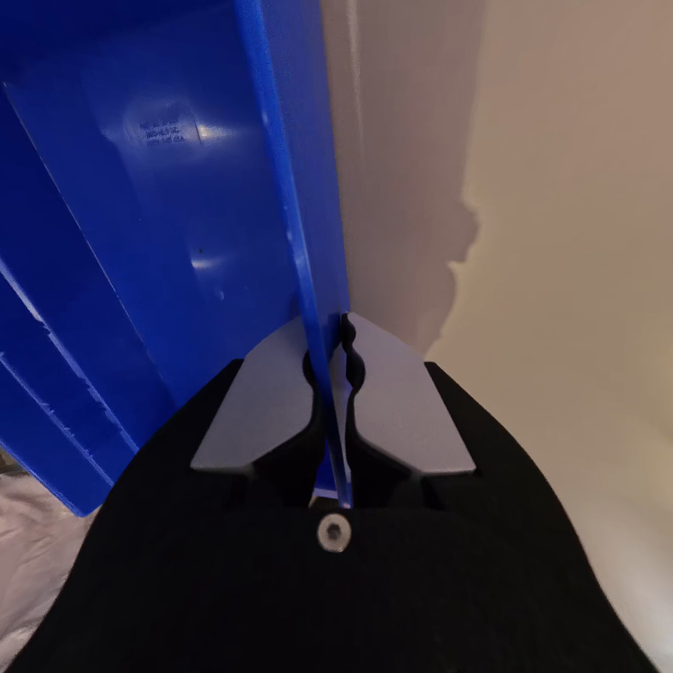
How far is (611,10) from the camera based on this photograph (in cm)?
10.0

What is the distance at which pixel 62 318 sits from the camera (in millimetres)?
187

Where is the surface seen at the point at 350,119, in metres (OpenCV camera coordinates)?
(0.007, -0.102, 0.133)

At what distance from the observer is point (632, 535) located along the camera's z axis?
0.233m

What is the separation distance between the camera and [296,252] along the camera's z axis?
74 millimetres

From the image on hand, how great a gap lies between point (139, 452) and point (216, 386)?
0.079ft

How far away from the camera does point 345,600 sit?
0.135ft

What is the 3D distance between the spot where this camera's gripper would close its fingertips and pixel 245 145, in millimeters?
98

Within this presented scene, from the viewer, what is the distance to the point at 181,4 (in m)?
0.118

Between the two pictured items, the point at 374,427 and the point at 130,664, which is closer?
the point at 130,664

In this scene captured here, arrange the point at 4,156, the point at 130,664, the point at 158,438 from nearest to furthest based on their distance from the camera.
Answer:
the point at 130,664, the point at 158,438, the point at 4,156

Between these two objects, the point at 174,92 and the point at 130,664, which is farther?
the point at 174,92

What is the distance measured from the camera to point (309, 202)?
3.08 inches

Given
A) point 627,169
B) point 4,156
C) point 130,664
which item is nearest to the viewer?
point 130,664

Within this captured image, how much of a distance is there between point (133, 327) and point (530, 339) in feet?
0.947

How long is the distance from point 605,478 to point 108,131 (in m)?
0.393

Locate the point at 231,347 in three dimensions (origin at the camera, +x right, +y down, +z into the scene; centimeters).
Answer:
(-8.1, 0.9, 21.8)

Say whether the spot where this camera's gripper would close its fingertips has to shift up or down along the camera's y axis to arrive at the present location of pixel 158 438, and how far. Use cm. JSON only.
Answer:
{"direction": "down", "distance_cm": 3.4}

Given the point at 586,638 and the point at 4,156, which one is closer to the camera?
the point at 586,638

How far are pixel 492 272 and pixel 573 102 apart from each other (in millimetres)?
72

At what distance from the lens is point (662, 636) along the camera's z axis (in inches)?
11.80

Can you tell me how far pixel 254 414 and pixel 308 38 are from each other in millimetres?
111

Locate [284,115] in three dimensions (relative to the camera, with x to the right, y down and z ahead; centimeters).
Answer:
(-1.1, -4.8, 6.1)

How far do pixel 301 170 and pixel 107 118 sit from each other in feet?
0.517

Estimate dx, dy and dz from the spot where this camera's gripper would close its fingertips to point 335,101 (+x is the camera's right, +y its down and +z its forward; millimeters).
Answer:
(0, -99, -12)

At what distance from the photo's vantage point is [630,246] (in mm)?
134

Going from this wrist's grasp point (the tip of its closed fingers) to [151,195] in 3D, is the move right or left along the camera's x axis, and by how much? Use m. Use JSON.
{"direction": "left", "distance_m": 0.110}
